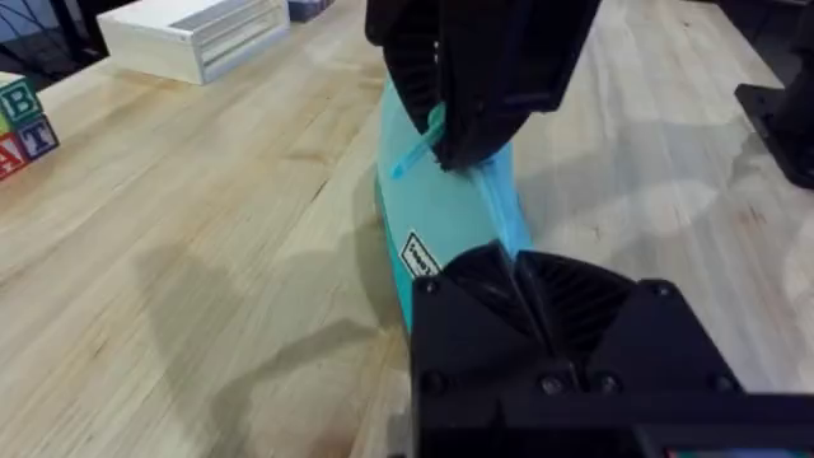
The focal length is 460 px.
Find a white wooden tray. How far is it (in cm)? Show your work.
Position in the image: (205, 29)
Edge pixels: (106, 42), (271, 42)
Size in the image = 271 - 106 = 165 px
Real size ≈ 19.3 cm
Distance = focal length * real size / size in the image = 460 * 19.3 / 165 = 53.8 cm
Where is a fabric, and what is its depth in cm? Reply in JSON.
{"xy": [501, 206], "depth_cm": 21.0}
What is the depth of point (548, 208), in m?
0.39
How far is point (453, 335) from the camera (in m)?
0.12
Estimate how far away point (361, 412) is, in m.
0.23
